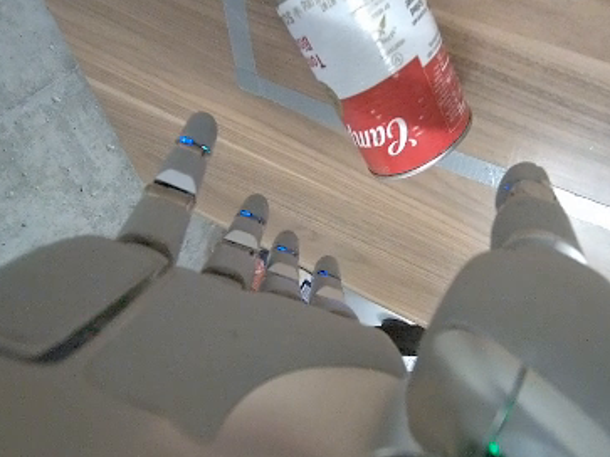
Measure the spot at pixel [607, 64] to the soup can at [377, 46], straight line.
A: 116 mm B: 20 mm C: 36 mm D: 65 mm
A: 116 mm
What's the camera depth reading for the spot at pixel [390, 123]?
A: 325 mm B: 178 mm
B: 178 mm
Please give distance of the spot at pixel [474, 49] from the spot at pixel [456, 49].
10 mm.
So how far away from us is the spot at pixel [409, 79] in this picture?
A: 457 mm B: 276 mm C: 166 mm D: 758 mm
C: 166 mm
what depth is the soup can at [377, 46] at
A: 113 mm B: 159 mm
B: 159 mm
ok so the spot at pixel [607, 64] and the spot at pixel [494, 64], which one is further away from the camera in this shot
A: the spot at pixel [607, 64] B: the spot at pixel [494, 64]
B: the spot at pixel [494, 64]
